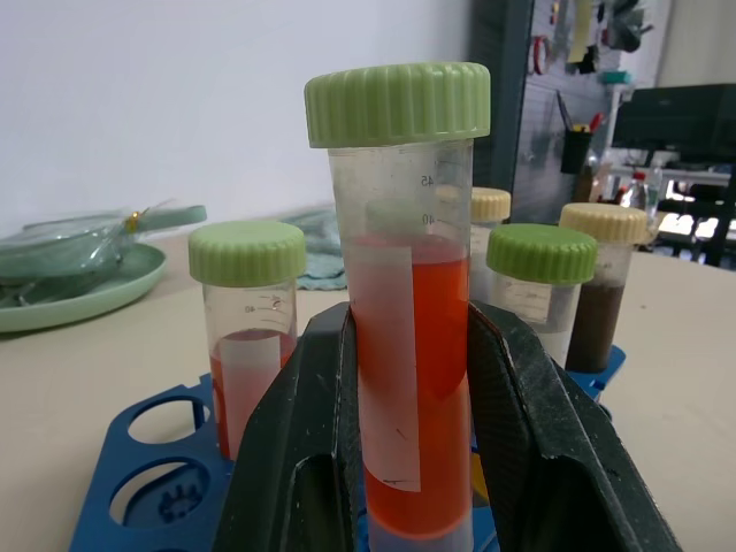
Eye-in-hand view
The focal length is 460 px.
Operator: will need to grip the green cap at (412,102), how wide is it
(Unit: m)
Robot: 0.012 meters
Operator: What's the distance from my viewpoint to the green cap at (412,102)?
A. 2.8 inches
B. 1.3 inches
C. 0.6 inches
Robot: A
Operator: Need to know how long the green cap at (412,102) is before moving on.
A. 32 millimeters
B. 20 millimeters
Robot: A
